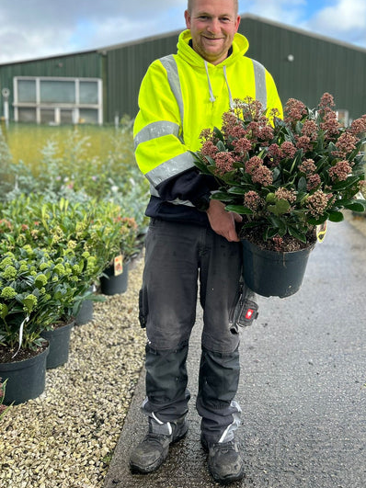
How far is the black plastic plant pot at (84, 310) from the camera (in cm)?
369.1
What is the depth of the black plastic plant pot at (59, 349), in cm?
299.6
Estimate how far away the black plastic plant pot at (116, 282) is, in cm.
433.6
